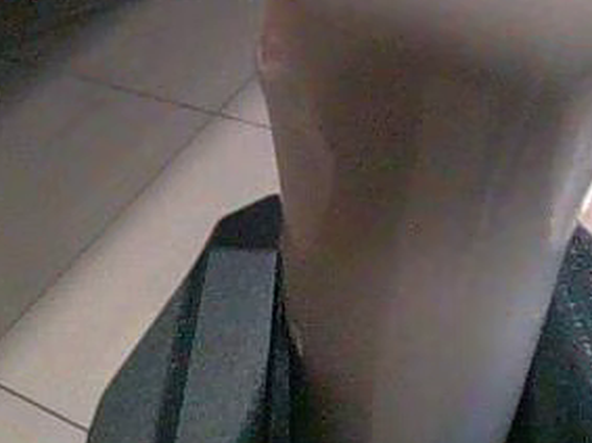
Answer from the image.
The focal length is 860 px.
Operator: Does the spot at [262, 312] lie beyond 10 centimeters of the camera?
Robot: no
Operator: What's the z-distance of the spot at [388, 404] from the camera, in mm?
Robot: approx. 64 millimeters
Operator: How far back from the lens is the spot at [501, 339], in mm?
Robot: approx. 60 millimeters
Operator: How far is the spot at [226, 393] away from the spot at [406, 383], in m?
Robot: approx. 0.013 meters
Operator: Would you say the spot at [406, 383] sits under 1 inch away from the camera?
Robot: no
